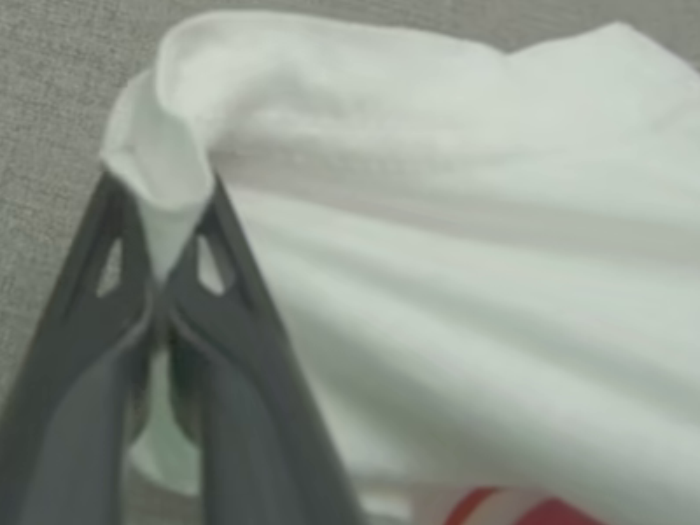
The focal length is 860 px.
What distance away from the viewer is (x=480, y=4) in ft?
0.770

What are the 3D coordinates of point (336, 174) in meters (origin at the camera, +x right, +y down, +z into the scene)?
(-0.002, -0.011, 0.112)

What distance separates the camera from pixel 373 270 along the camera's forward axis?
11.4cm

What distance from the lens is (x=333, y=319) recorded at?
0.113 m

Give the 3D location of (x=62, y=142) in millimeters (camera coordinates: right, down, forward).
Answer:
(-58, -24, 167)

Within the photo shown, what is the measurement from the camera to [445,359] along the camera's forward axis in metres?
0.121

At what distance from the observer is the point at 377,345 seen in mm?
117

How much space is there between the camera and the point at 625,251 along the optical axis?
14.4 centimetres

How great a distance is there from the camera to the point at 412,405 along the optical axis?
0.123 meters

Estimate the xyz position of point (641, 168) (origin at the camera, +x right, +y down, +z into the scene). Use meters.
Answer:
(0.045, -0.016, 0.150)

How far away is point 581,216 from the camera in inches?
5.44

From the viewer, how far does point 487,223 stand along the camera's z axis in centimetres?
12.9
